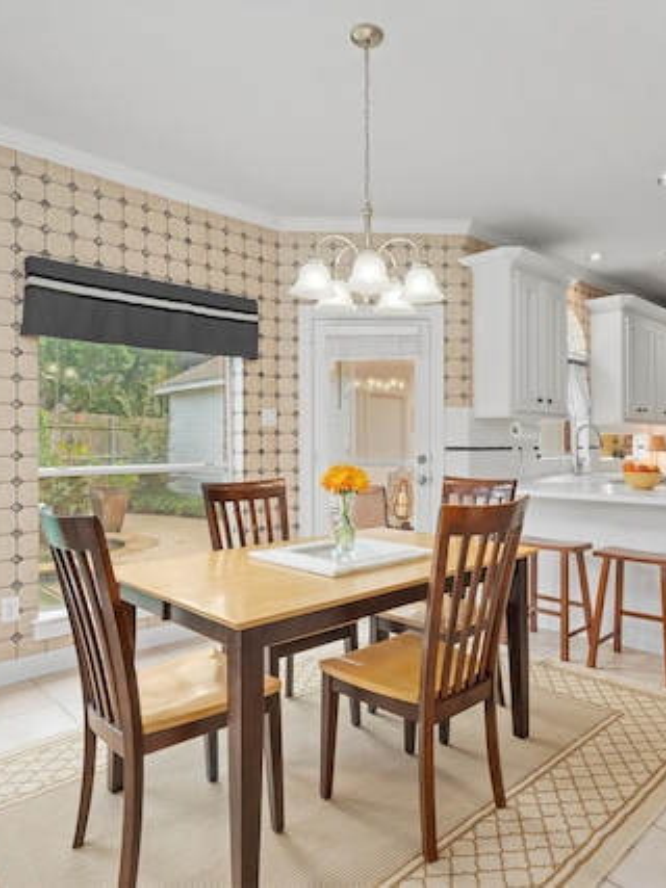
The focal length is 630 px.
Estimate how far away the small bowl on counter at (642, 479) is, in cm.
357.4
